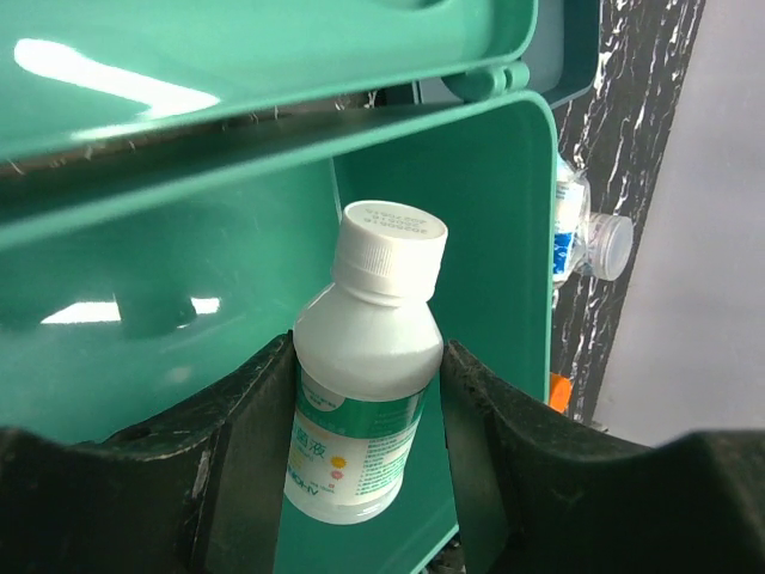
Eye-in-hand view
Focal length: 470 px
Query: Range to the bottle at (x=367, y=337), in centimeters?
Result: ~12.2 cm
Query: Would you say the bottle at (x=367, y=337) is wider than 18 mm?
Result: Yep
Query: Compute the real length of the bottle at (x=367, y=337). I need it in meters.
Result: ~0.100 m
